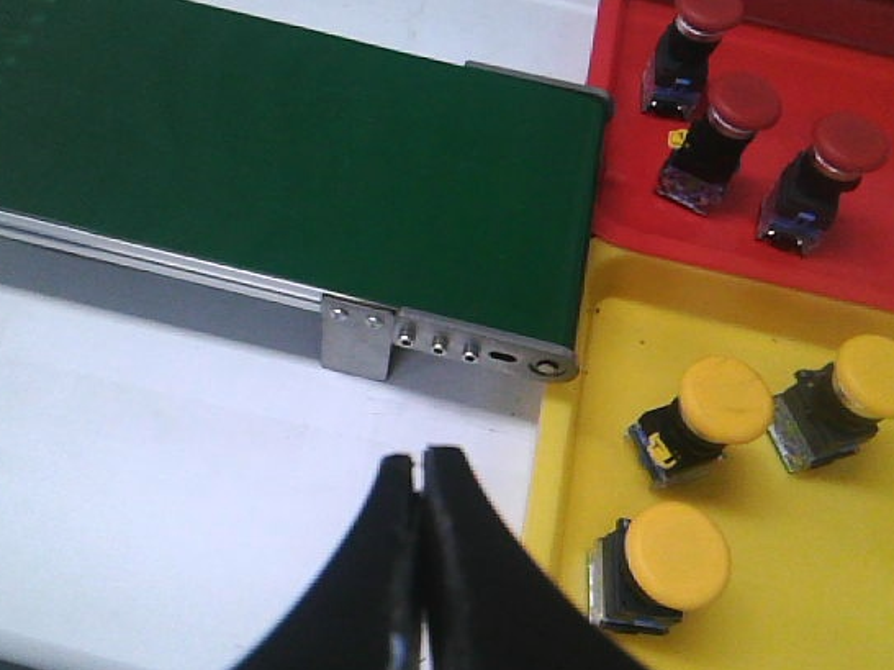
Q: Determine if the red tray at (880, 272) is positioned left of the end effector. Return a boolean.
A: false
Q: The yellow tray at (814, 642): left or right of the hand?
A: right
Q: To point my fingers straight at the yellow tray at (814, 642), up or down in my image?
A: down
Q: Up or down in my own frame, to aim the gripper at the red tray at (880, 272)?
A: down
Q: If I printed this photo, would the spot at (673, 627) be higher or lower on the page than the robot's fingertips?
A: lower
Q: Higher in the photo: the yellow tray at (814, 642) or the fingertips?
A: the fingertips
